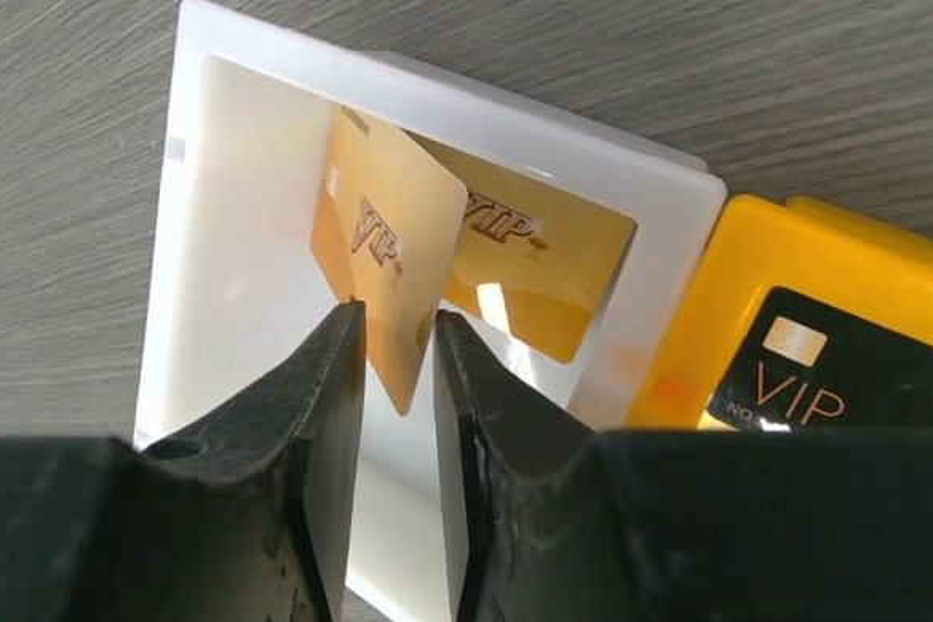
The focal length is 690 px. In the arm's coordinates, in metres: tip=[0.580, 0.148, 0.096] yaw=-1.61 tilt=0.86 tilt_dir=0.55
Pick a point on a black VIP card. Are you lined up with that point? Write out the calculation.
Black VIP card: pixel (844, 370)
Spot straight below the gripper: (398, 320)
Gap right in the image ≈ 0.084 m
Gap up in the image ≈ -0.010 m
Image right, in the arm's axes = (cos(yaw), sin(yaw)) = (cos(-1.61), sin(-1.61)) = (-0.039, -0.999)
Image up, in the arm's axes = (-sin(yaw), cos(yaw)) = (0.999, -0.039)
Move = gap right · image right + gap up · image up = 0.084 · (-0.039, -0.999) + (-0.010) · (0.999, -0.039) = (-0.013, -0.084) m
Target = tip + move = (0.580, 0.148) + (-0.013, -0.084) = (0.567, 0.064) m
Distance to move = √((-0.013)² + (-0.084)²) = 0.085 m
Lined up (within 0.02 m)? 0.085 ≥ 0.02, so no
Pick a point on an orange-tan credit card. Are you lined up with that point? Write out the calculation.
Orange-tan credit card: pixel (389, 243)
Spot straight below the gripper: (398, 320)
Gap right in the image ≈ -0.008 m
Gap up in the image ≈ 0.016 m
Image right, in the arm's axes = (cos(yaw), sin(yaw)) = (cos(-1.61), sin(-1.61)) = (-0.039, -0.999)
Image up, in the arm's axes = (-sin(yaw), cos(yaw)) = (0.999, -0.039)
Move = gap right · image right + gap up · image up = -0.008 · (-0.039, -0.999) + 0.016 · (0.999, -0.039) = (0.016, 0.007) m
Target = tip + move = (0.580, 0.148) + (0.016, 0.007) = (0.596, 0.155) m
Distance to move = √(0.016² + 0.007²) = 0.017 m
Lined up (within 0.02 m)? 0.017 < 0.02, so yes
